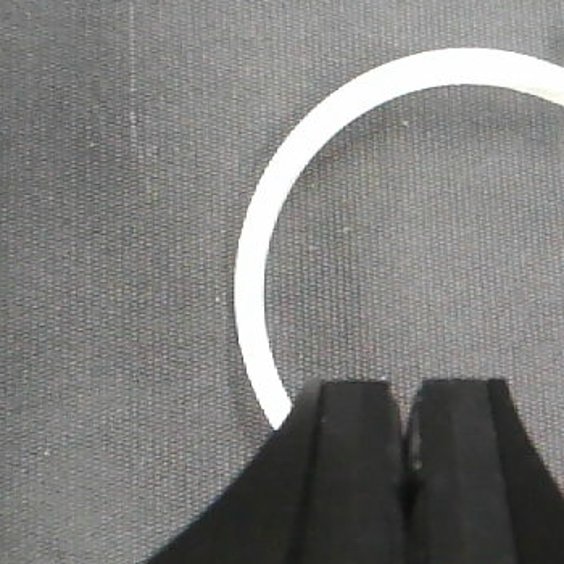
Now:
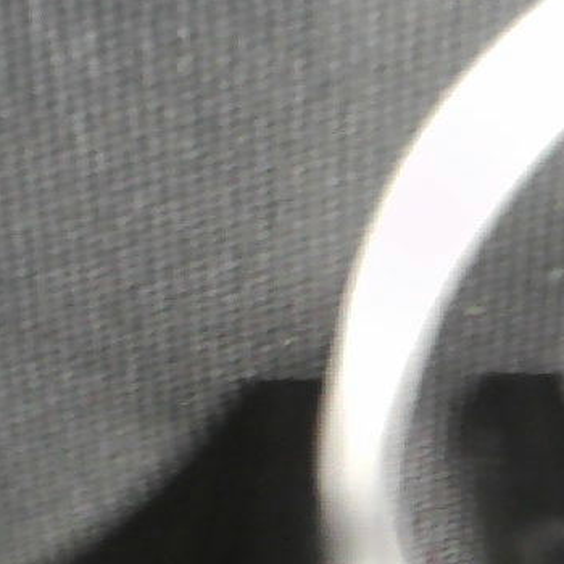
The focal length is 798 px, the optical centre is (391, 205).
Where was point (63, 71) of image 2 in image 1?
[155, 146]
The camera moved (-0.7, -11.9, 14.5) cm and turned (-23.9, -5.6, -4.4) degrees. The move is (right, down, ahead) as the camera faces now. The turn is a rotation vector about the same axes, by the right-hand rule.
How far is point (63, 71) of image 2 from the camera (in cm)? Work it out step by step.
Match in image 1: (155, 146)
Lens distortion: small
Corrected for the turn = (155, 146) rotated by (23.9, 5.6, 4.4) degrees = (233, -233)
Parallax in y = -233 - 71 = -304 px
Pixels from centre = -233 - 205 = -438 px
Depth = (focal length · move down - pixels from centre · move ahead) / parallax = (798 · (-11.9) - (-438) · 14.5) / (-304) = (-9496.2 - (-6351)) / (-304) = -3145.2 / (-304) = 10.3 cm
